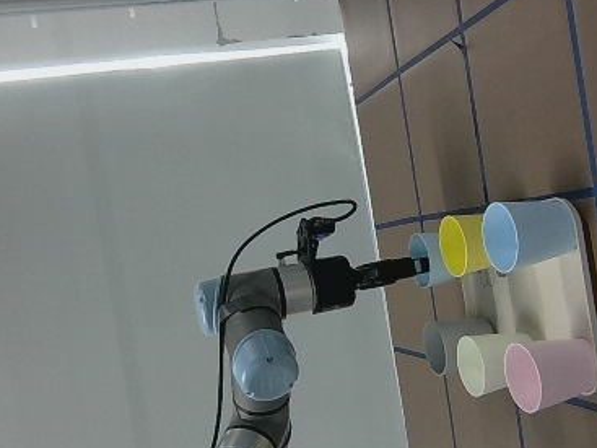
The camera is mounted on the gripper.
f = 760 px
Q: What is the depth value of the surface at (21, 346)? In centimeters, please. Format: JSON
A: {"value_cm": 223.6}
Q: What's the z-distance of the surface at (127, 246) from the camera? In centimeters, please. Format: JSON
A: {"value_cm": 233.8}
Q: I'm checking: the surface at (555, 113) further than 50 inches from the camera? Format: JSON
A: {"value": false}
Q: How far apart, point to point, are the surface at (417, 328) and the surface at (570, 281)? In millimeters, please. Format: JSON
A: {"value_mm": 507}
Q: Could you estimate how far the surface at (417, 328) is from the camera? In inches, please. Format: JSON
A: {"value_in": 51.3}
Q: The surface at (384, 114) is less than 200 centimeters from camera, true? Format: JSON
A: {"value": true}
